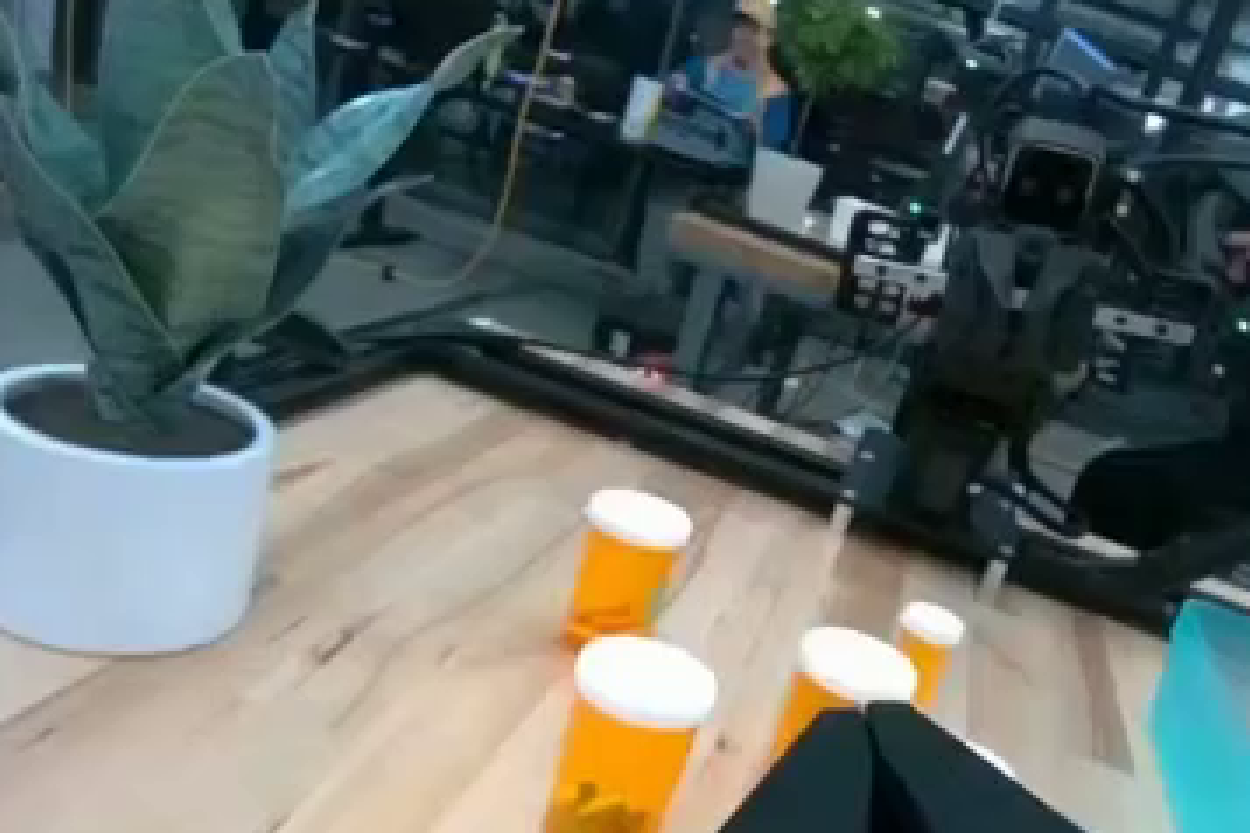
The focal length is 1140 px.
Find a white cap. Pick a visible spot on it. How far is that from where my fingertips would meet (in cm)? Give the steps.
Where the fingertips would meet: pixel (859, 755), depth ≈ 11.0 cm
White cap: pixel (639, 673), depth ≈ 36.7 cm
Forward = object depth − fingertip depth = 36.7 − 11.0 = 25.7 cm
Right of the fingertips ≈ -4.7 cm
Down from the fingertips ≈ 1.9 cm
Straight-line distance = √(forward² + right² + down²) = √(25.7² + (-4.7)² + 1.9²) = 26.2 cm
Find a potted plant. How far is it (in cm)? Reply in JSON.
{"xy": [194, 194], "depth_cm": 33.5}
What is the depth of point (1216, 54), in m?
3.996
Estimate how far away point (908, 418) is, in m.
0.762
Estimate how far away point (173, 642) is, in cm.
41.1
